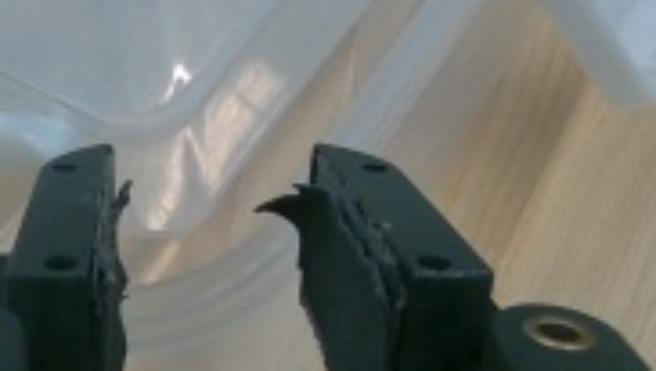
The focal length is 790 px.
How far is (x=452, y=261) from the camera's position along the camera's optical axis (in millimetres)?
85

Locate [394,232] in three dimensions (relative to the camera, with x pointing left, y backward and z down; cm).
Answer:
(-0.7, -9.0, 0.5)

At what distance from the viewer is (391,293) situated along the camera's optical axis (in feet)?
0.277

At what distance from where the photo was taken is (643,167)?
0.257 meters

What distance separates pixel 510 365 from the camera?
0.074 metres

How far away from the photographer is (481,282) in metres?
0.083

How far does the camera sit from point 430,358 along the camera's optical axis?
8.3 centimetres

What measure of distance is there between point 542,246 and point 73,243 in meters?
0.180

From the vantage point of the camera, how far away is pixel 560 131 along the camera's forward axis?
26.4 centimetres

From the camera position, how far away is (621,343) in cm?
8.0

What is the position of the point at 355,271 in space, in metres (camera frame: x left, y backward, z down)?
(-0.003, -0.092, 0.010)

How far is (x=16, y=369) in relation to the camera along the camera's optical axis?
6.5 cm

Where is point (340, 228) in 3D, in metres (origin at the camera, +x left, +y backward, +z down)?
(-0.001, -0.097, 0.005)
